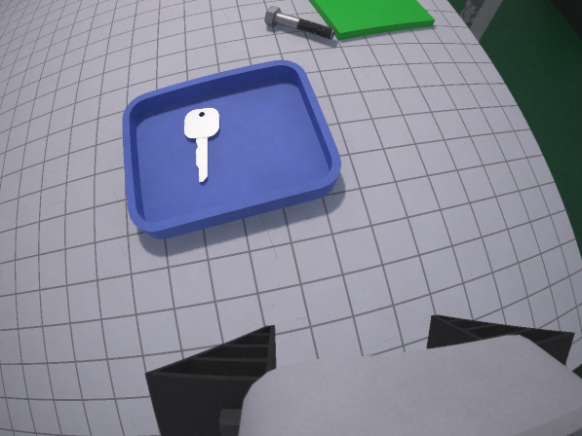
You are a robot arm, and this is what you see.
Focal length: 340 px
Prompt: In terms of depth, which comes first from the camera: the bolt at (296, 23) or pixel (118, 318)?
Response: pixel (118, 318)

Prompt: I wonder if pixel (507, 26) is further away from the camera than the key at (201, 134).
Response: yep

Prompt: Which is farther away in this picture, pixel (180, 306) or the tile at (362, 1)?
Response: the tile at (362, 1)

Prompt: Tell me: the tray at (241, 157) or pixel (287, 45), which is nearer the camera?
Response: the tray at (241, 157)

